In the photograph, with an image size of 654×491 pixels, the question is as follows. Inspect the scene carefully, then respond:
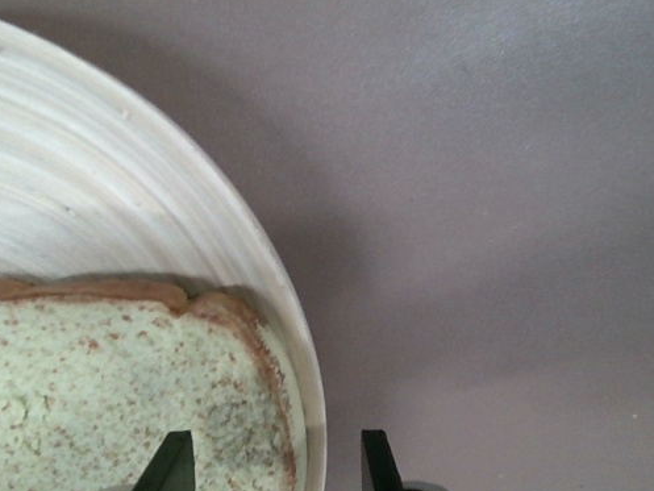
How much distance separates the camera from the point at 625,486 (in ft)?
0.712

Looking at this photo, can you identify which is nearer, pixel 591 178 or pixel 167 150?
pixel 167 150

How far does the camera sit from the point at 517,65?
188 millimetres

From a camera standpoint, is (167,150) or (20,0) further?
(20,0)

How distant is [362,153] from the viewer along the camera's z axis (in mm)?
195

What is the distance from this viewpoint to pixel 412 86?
0.190 m

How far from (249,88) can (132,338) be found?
100mm

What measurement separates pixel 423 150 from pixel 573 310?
8.7cm

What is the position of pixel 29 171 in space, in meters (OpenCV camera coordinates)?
(-0.106, -0.026, 0.178)

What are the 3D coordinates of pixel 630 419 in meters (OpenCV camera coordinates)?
(0.127, 0.073, 0.212)

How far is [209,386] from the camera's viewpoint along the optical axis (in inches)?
6.71

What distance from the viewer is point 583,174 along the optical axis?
0.195 m

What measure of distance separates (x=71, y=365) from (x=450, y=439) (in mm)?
154

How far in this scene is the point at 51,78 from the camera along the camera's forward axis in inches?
6.20

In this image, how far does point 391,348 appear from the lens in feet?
0.685

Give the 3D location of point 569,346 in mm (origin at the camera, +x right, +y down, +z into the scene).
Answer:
(98, 41, 207)

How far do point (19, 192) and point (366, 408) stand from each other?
160 mm

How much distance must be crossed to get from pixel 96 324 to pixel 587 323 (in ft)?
0.612

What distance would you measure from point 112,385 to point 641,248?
20.4cm

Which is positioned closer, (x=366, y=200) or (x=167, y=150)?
(x=167, y=150)

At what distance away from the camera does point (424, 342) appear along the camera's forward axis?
208 mm
